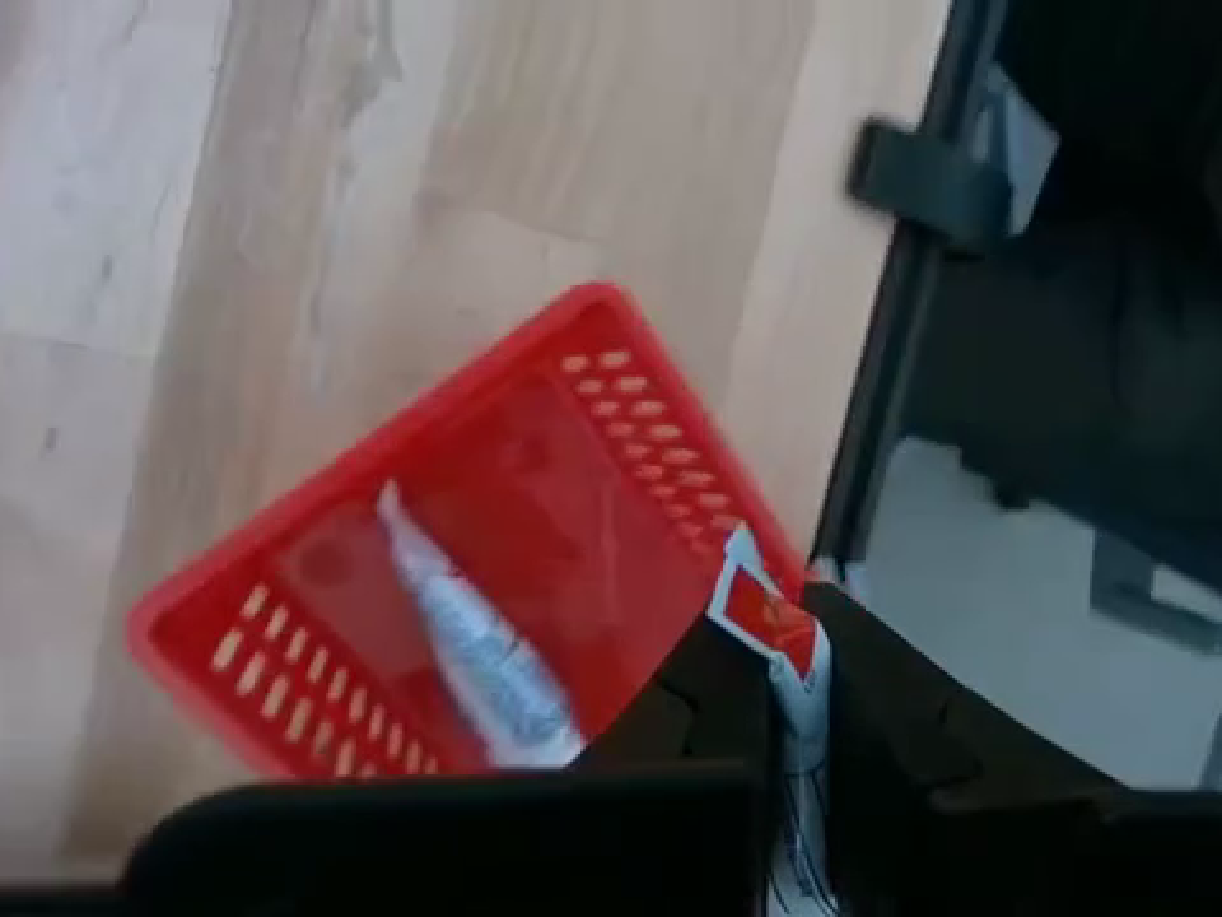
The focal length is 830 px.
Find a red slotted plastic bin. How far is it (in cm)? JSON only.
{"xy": [563, 469], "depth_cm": 23.5}
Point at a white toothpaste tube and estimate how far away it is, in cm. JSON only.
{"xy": [507, 691], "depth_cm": 20.8}
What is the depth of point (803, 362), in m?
0.266
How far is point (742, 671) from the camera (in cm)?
7.8
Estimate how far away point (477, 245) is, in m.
0.219
